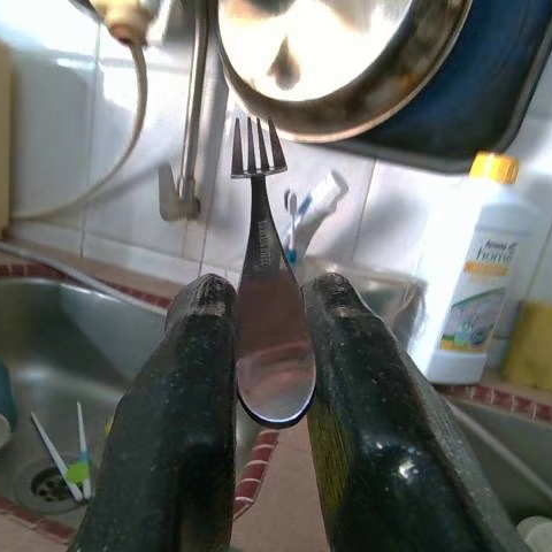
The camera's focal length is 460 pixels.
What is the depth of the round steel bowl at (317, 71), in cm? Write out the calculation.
True size ≈ 21.0 cm
Endpoints: (225, 71), (435, 71)
Size in pixels = 435 - 225 = 210 px
Depth = focal length · true size / size in pixels = 460 · 21.0 / 210 = 46.0 cm
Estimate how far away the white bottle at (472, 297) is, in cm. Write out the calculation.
True size ≈ 21.8 cm
Endpoints: (447, 384), (513, 158)
Size in pixels = √((513 - 447)² + (384 - 158)²) = 235 px
Depth = focal length · true size / size in pixels = 460 · 21.8 / 235 = 42.7 cm
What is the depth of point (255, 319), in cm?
10.3
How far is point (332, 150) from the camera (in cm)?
53.0
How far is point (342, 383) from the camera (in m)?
0.066
